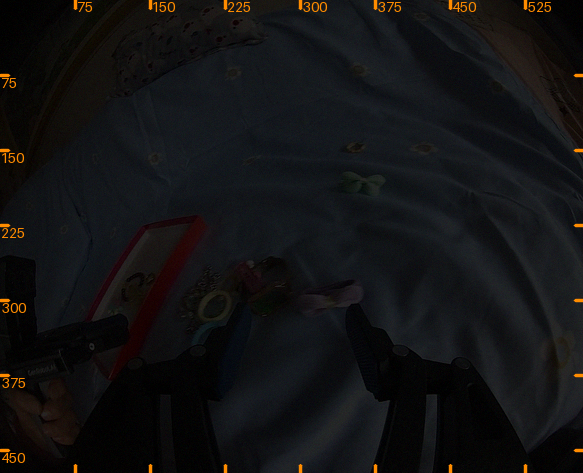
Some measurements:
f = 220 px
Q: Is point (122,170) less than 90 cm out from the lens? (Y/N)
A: Y
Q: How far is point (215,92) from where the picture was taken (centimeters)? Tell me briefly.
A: About 46.6 cm.
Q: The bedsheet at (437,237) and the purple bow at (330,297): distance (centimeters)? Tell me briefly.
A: ~10.8 cm
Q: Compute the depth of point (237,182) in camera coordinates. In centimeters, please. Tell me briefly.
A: Its depth is about 39.7 cm.
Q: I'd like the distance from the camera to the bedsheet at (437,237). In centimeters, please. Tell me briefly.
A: Its depth is about 16.6 cm.
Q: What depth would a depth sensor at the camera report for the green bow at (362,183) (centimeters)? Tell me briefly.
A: Depth: 22.4 cm.
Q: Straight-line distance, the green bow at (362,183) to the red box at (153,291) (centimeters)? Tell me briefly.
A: ~29.0 cm
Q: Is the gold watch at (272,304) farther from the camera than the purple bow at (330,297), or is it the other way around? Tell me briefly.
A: The gold watch is further away.
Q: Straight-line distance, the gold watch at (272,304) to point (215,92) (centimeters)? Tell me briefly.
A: roughly 58.0 cm
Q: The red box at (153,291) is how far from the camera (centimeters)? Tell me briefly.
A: Roughly 25.1 cm.
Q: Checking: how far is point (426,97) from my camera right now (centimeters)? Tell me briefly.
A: Roughly 33.4 cm from the viewpoint.
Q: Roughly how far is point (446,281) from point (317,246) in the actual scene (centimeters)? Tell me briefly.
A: 12.7 cm
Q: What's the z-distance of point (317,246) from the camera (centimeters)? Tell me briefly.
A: It's about 22.4 cm away.
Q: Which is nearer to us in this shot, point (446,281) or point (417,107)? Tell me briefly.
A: Point (446,281) is closer.
